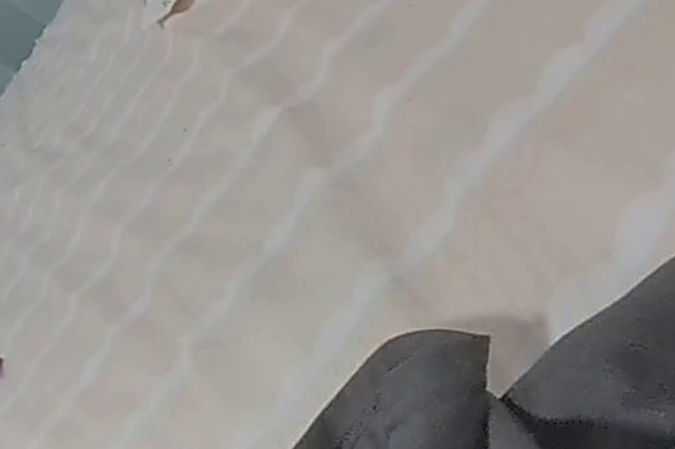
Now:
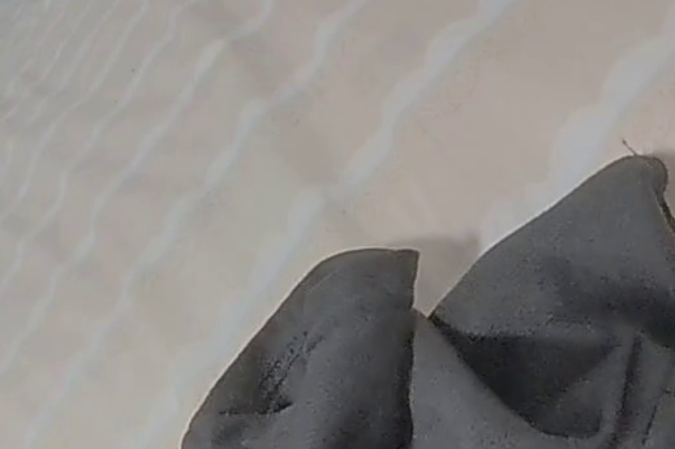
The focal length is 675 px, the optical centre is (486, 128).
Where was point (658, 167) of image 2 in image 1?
out of view
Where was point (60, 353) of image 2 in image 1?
[116, 410]
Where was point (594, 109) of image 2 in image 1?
[656, 195]
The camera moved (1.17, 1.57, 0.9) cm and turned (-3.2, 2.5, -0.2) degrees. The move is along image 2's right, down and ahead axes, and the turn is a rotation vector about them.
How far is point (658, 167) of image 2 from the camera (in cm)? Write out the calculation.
Match in image 1: out of view, so can't triangulate
Depth ≈ 17.9 cm
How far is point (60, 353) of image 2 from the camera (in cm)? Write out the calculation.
Match in image 1: (116, 410)
Lens distortion: too large to triangulate
Depth ≈ 32.9 cm
